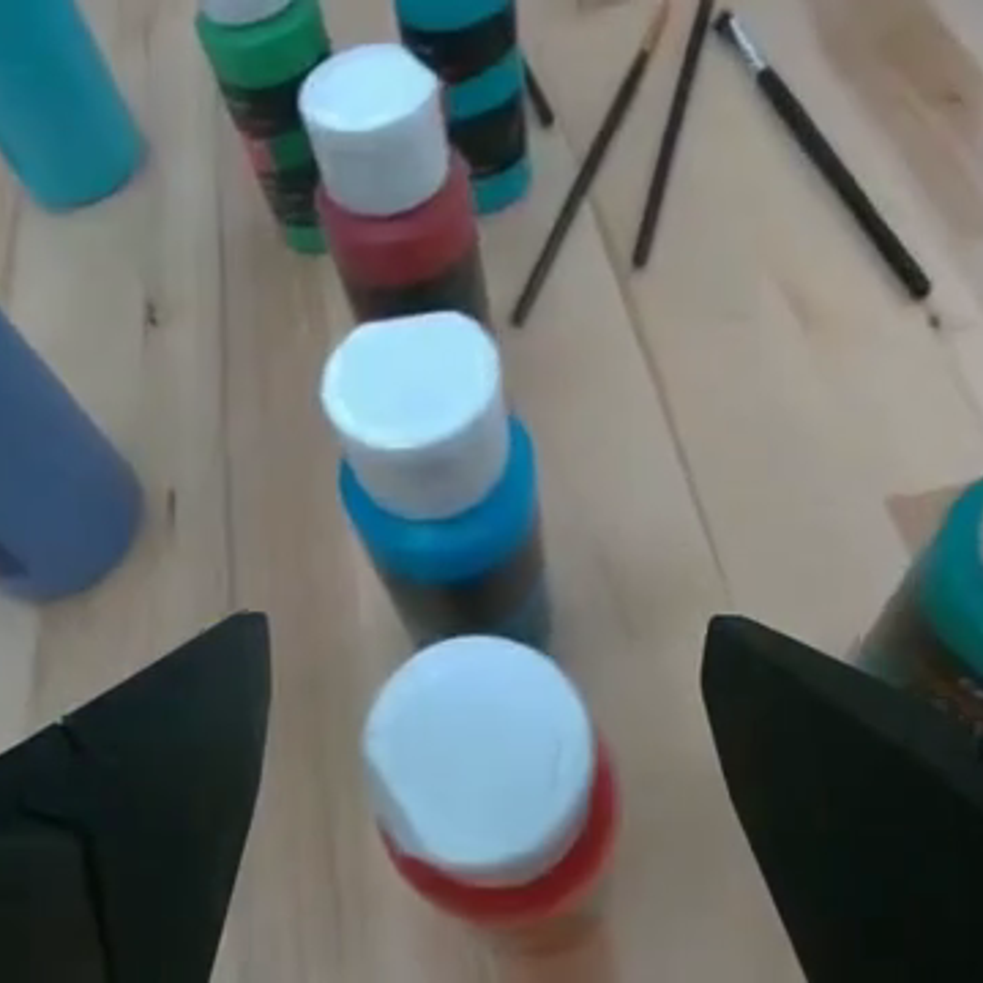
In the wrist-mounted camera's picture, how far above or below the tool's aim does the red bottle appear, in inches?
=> 0.3 down
